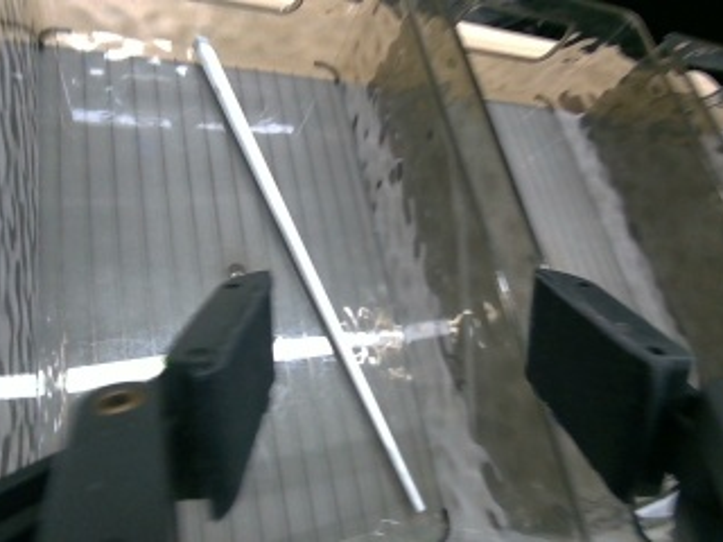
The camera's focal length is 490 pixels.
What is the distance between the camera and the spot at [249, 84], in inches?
Somewhere near 10.2 inches.
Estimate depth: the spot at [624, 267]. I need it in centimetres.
It's about 32.0 centimetres away.
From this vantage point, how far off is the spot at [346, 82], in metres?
Around 0.277 metres.
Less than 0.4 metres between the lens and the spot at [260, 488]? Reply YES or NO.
YES
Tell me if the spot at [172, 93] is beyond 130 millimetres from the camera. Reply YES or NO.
YES
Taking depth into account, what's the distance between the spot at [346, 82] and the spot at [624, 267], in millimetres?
Around 214 millimetres, point to point.
